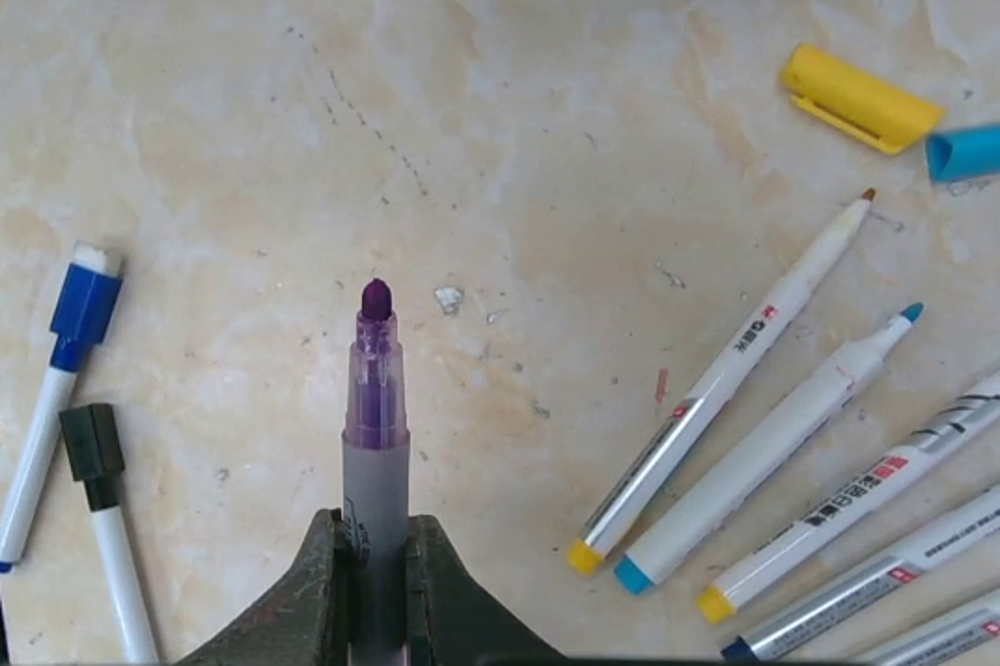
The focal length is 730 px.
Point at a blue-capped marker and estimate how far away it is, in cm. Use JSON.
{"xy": [55, 403], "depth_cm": 23.2}
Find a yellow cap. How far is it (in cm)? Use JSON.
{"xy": [861, 97], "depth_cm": 19.4}
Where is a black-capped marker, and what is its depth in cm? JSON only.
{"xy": [111, 534], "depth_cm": 23.1}
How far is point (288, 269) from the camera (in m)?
0.228
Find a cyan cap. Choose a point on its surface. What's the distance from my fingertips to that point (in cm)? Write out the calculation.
Where the fingertips would meet: pixel (390, 527), depth ≈ 14.9 cm
Cyan cap: pixel (969, 152), depth ≈ 19.0 cm
Forward = object depth - fingertip depth = 19.0 - 14.9 = 4.1 cm
Right of the fingertips ≈ 15.1 cm
Down from the fingertips ≈ -9.3 cm
Straight-line distance = sqrt(forward^2 + right^2 + down^2) = sqrt(4.1^2 + 15.1^2 + (-9.3)^2) = 18.2 cm
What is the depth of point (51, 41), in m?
0.236
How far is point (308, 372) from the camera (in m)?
0.228
